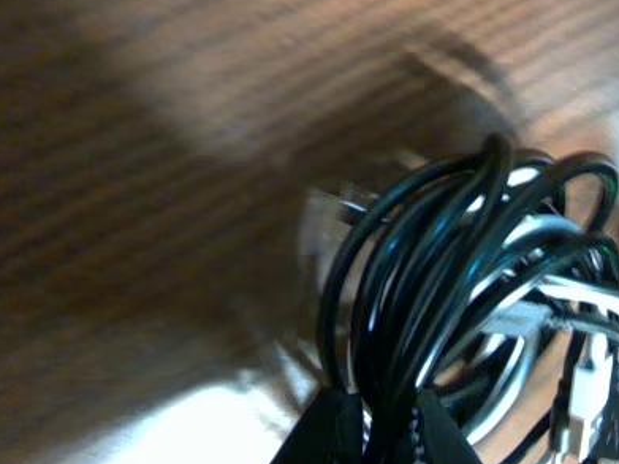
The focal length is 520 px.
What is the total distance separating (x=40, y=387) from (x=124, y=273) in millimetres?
22

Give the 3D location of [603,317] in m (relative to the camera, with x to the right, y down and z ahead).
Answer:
(0.073, 0.021, 0.118)

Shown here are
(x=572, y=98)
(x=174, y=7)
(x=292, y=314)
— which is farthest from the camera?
(x=572, y=98)

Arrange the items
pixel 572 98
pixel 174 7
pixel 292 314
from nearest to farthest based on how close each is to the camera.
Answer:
pixel 174 7
pixel 292 314
pixel 572 98

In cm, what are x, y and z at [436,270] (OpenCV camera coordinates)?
(2.3, 0.7, 9.3)

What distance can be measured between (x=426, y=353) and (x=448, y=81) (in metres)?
0.062

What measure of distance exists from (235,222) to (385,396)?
4.1 cm

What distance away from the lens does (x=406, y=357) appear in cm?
8.9

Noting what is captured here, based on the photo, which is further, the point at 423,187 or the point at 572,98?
the point at 572,98

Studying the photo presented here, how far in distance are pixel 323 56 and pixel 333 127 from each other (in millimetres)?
13

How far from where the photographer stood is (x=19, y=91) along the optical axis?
76 mm

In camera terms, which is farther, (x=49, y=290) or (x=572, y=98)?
(x=572, y=98)

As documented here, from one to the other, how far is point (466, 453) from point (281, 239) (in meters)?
0.052

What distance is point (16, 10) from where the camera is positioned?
2.90 inches

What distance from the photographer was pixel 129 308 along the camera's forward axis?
3.57 inches

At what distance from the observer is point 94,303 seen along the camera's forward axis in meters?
0.088

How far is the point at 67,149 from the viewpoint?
0.264ft

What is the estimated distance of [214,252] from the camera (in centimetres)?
9.6

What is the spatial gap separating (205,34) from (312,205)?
1.43 inches

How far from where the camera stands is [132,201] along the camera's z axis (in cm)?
8.7

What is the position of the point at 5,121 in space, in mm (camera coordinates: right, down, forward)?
(-41, -15, 76)

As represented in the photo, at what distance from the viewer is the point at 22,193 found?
79 millimetres

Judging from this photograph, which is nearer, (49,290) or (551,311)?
(49,290)
